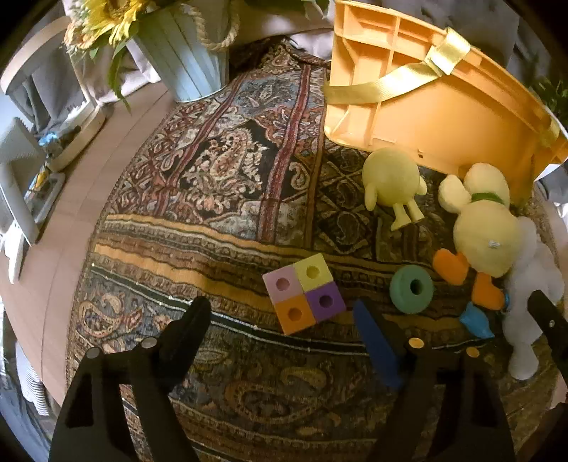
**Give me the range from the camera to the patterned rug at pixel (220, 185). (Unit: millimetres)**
The patterned rug at pixel (220, 185) sits about 179 mm away.

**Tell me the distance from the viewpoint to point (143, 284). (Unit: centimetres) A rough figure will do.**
The depth is 14 cm.

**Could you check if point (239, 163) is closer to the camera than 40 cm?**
yes

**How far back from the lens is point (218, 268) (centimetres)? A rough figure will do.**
15 cm from the camera.

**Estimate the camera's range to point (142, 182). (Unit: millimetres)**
181 mm.

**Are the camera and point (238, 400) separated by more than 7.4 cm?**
yes

